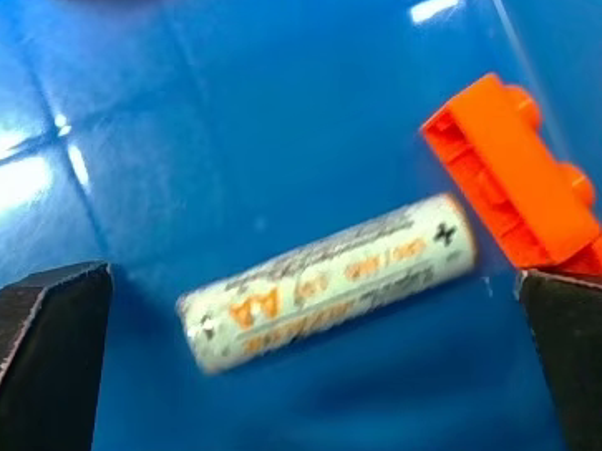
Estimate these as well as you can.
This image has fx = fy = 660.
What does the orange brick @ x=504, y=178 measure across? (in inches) About 0.6 inches, judging by the image.
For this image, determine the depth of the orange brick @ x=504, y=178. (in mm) Its depth is about 96 millimeters.
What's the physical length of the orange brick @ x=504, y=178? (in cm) Probably 2.9 centimeters.
